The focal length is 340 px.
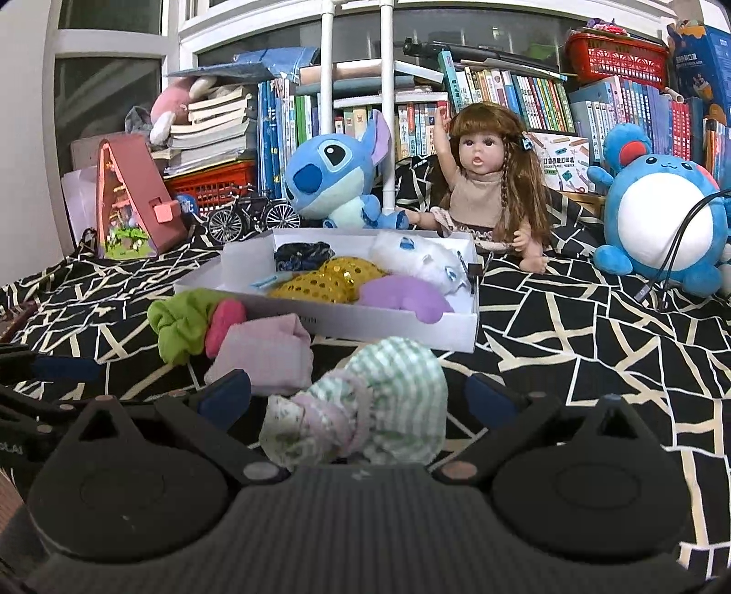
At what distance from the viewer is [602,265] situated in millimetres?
378

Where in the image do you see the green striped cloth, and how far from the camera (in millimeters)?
(366, 407), 151 millimeters

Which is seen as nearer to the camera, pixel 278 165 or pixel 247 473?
pixel 247 473

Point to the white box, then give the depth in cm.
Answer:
(402, 327), 25.9 cm

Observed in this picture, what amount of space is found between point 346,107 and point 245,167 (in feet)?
0.699

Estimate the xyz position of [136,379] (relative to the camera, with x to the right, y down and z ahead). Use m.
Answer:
(-0.187, 0.074, 0.232)

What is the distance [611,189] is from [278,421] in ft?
1.658

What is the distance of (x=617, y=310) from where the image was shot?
285 millimetres

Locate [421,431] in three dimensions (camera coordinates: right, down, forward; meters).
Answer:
(0.026, 0.061, 0.139)

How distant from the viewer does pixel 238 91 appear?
547 millimetres

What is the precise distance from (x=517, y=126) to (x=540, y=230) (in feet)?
0.483

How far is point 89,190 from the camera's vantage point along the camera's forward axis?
56.6 centimetres

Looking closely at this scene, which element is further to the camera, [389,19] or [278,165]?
[278,165]

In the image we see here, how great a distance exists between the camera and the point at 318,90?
0.532 meters

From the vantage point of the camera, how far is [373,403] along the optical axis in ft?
0.499

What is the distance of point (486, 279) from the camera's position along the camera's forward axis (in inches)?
14.82

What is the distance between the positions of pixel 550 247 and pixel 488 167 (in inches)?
6.38

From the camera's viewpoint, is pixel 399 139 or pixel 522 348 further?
pixel 399 139

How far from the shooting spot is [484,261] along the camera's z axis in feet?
1.408
